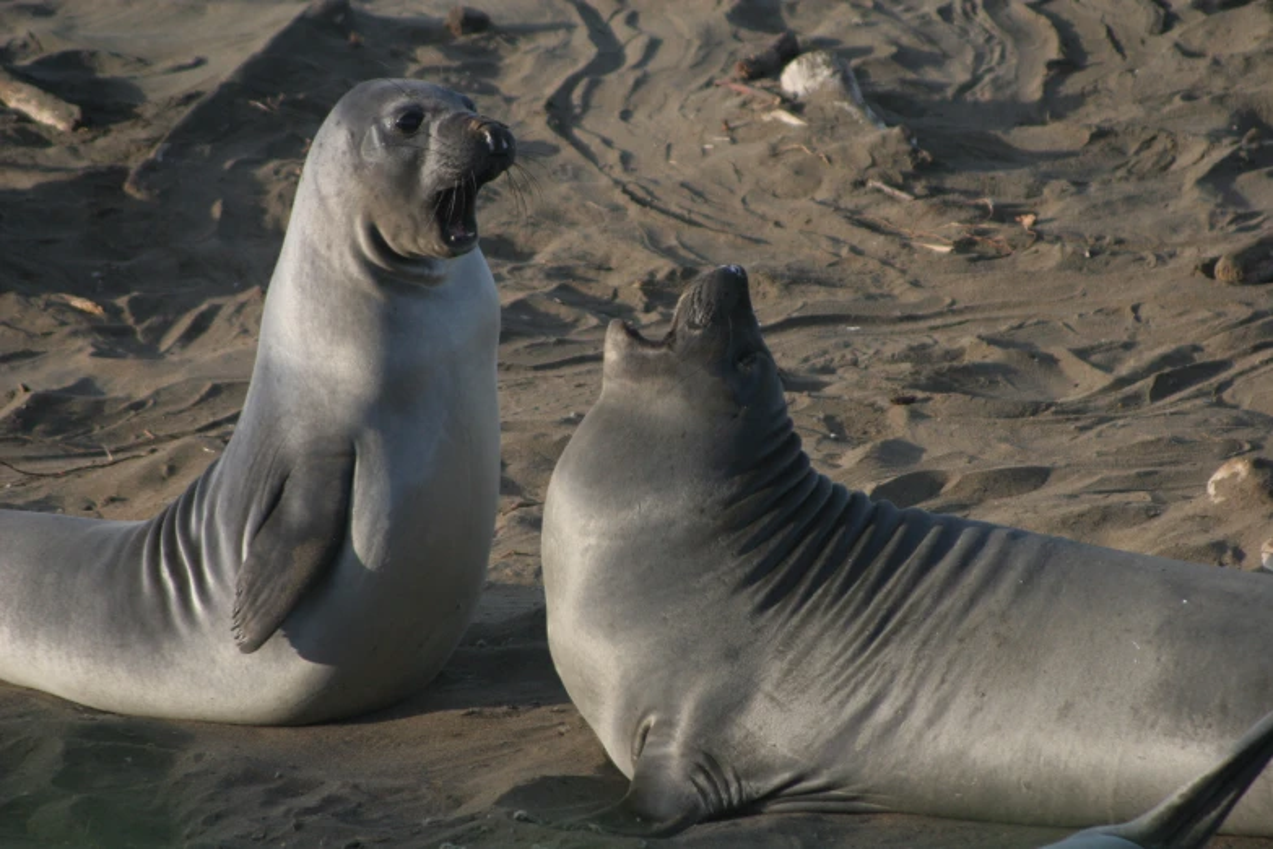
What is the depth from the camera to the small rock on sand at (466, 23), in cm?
2217.2
